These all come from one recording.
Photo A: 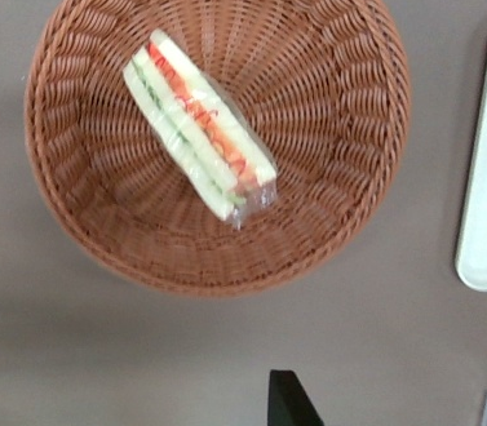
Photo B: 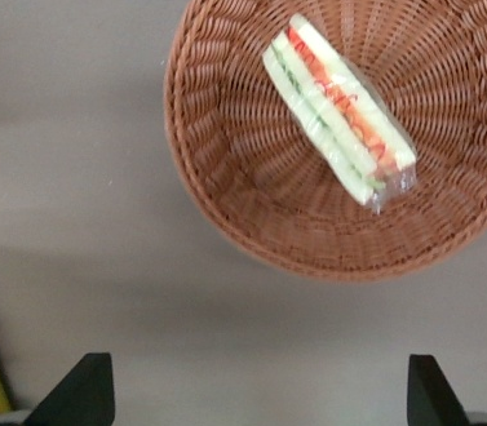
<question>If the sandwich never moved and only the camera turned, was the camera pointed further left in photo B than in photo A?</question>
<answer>Yes</answer>
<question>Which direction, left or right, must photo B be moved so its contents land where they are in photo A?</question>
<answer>Left</answer>
